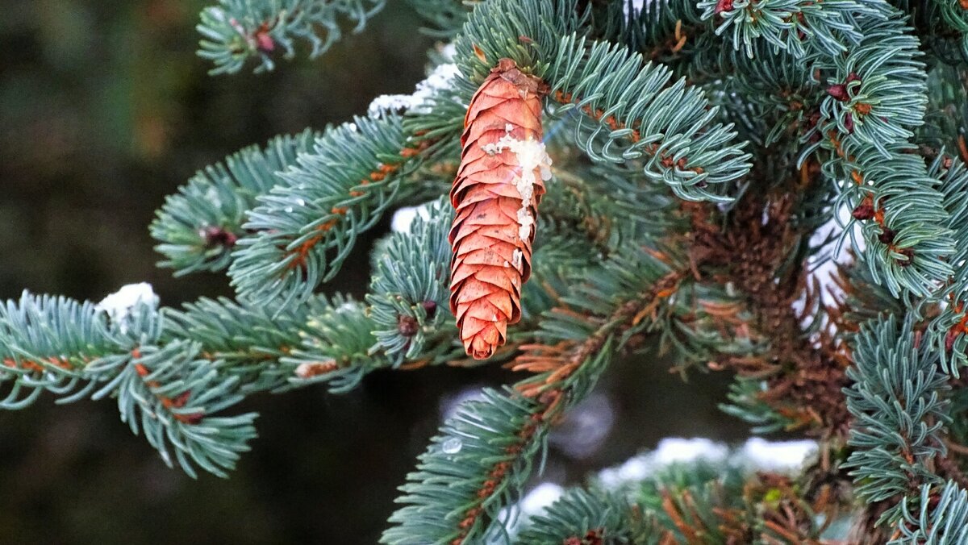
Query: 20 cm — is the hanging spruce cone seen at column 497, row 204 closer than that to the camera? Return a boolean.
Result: false
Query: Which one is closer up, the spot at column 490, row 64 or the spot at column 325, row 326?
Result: the spot at column 490, row 64
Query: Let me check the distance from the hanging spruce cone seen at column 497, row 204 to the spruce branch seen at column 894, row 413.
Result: 15.6 cm
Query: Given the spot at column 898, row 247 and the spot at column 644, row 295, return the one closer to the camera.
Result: the spot at column 898, row 247
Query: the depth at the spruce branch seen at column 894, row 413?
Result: 45.3 cm
